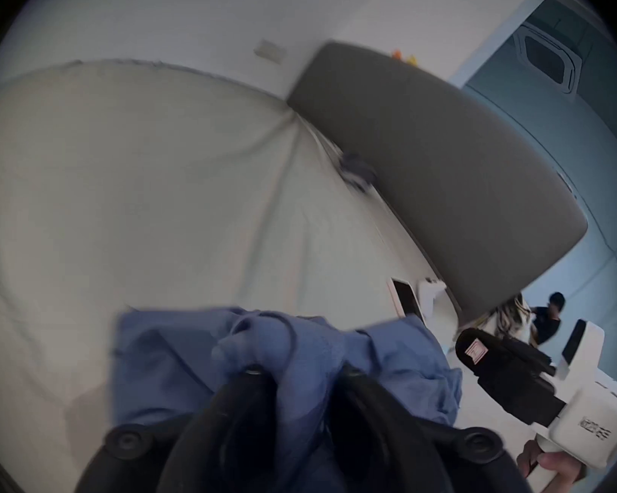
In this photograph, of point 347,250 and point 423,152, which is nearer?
point 347,250

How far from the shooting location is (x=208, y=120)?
0.439 meters

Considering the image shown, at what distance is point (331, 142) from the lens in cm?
89.0

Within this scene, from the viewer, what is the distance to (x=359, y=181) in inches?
24.20

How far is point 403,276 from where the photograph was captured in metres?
0.439

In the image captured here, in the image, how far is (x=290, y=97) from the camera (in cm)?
112.4

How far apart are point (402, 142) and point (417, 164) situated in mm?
102

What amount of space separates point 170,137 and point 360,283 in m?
0.433

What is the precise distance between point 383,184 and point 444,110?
34.2 cm

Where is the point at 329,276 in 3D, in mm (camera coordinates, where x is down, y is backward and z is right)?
(43, -305, 30)

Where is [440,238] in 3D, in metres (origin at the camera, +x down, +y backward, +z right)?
(-0.030, -0.569, 0.394)

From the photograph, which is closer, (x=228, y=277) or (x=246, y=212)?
(x=228, y=277)

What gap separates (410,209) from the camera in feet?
2.108

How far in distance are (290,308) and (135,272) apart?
16.9 cm

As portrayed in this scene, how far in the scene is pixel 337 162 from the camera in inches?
27.82

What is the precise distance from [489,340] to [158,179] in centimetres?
42.9

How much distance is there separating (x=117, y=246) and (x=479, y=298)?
2.508ft

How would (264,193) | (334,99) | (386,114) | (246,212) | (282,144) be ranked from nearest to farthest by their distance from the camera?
(246,212)
(264,193)
(282,144)
(386,114)
(334,99)

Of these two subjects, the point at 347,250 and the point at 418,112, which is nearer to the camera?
the point at 347,250

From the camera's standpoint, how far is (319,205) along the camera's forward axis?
42.4cm

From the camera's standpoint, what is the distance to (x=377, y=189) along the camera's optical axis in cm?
72.9

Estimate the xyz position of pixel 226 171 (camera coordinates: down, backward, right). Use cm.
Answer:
(-13.0, -33.7, -13.9)

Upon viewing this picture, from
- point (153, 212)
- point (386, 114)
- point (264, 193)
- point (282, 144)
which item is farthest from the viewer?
point (386, 114)
